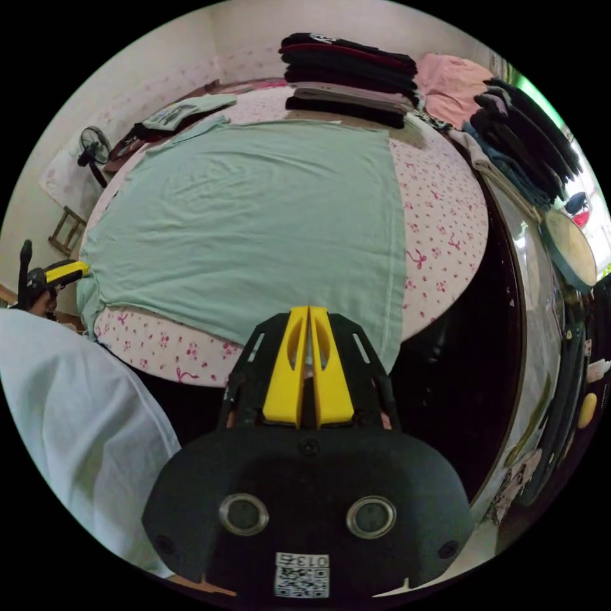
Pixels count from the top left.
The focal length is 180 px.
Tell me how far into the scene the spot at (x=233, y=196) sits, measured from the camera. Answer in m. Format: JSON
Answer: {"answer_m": 0.245}
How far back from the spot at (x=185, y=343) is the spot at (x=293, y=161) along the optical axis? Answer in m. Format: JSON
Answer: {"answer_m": 0.072}
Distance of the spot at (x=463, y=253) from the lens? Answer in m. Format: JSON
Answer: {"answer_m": 0.220}
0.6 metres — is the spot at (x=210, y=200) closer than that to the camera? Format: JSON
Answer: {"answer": true}
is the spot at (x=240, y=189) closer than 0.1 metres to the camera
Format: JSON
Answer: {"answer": false}
